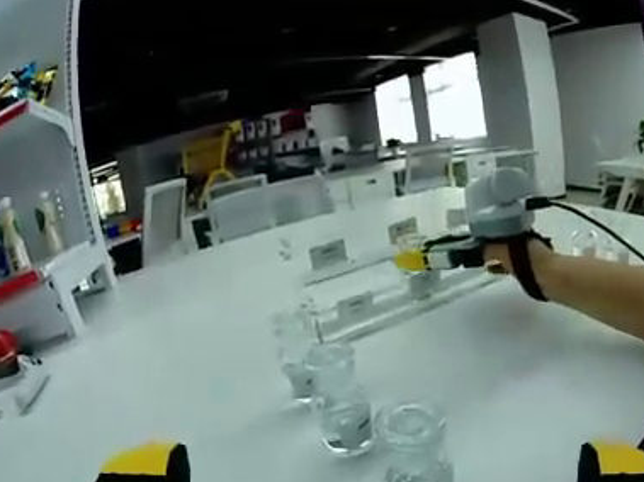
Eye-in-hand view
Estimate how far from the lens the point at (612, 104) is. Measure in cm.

Approx. 347.6cm

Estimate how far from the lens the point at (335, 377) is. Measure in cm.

Approx. 24.3cm

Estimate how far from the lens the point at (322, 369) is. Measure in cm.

Approx. 23.9cm

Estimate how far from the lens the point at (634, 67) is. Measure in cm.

Approx. 296.5cm

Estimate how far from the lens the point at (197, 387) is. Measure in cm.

Approx. 39.9cm

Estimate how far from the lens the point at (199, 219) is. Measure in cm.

Approx. 245.7cm

